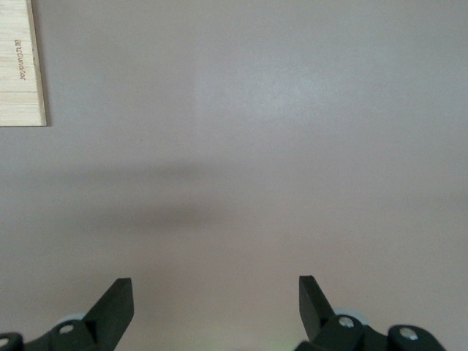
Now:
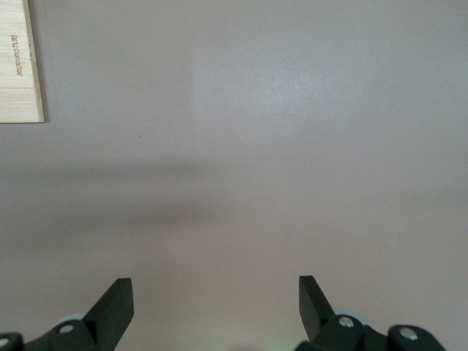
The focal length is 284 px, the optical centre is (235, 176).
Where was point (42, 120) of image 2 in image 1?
[44, 123]
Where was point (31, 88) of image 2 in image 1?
[34, 92]
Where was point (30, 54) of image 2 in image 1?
[33, 58]
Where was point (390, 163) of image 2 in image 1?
[390, 167]
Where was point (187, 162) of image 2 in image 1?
[188, 166]
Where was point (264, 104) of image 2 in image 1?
[265, 108]
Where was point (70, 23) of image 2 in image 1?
[73, 28]
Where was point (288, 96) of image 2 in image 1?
[289, 100]
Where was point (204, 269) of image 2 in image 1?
[205, 272]
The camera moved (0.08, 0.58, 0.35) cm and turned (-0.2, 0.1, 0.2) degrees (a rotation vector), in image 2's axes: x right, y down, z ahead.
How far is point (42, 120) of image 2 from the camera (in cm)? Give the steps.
In image 1: (44, 123)
Lens distortion: small
With the camera's turn undone = (44, 123) rotated by (0.2, -0.1, -0.2) degrees = (43, 123)
Parallax in y = 123 - 120 = 3 px, too small to triangulate
Estimated depth ≈ 54.9 cm
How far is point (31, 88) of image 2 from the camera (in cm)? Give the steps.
In image 1: (34, 92)
Lens distortion: small
With the camera's turn undone = (34, 92) rotated by (0.2, -0.1, -0.2) degrees = (33, 92)
Parallax in y = 92 - 88 = 4 px, too small to triangulate
Estimated depth ≈ 52.9 cm
